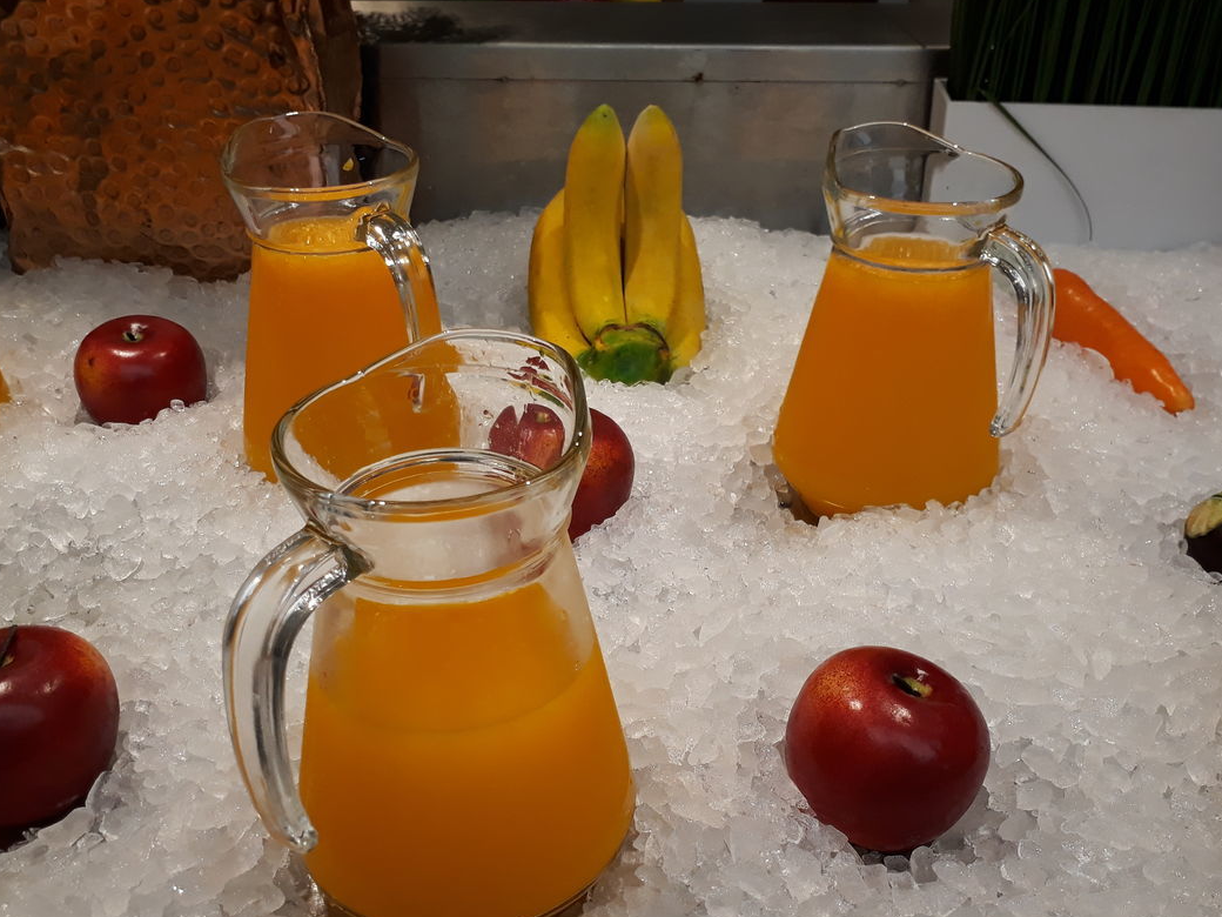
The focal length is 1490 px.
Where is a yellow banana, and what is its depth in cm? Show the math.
Pixel: (603, 256)
Opposite edges: (588, 115), (620, 380)
Apparent size = √((620 - 588)² + (380 - 115)²) = 267 px
Actual size ≈ 15.1 cm
Depth = focal length · actual size / apparent size = 1490 · 15.1 / 267 = 84.3 cm
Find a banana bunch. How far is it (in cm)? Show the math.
Pixel: (618, 254)
Opposite edges: (609, 106), (620, 380)
Apparent size = √((620 - 609)² + (380 - 106)²) = 274 px
Actual size ≈ 15.7 cm
Depth = focal length · actual size / apparent size = 1490 · 15.7 / 274 = 85.4 cm
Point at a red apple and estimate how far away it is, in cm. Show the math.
Pixel: (885, 748)
Opposite edges: (810, 675), (959, 817)
Apparent size = √((959 - 810)² + (817 - 675)²) = 206 px
Actual size ≈ 7.4 cm
Depth = focal length · actual size / apparent size = 1490 · 7.4 / 206 = 53.5 cm
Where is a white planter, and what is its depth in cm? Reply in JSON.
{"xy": [1145, 167], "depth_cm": 92.4}
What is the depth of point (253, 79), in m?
0.85
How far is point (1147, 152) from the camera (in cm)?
91.7
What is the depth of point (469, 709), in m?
0.47
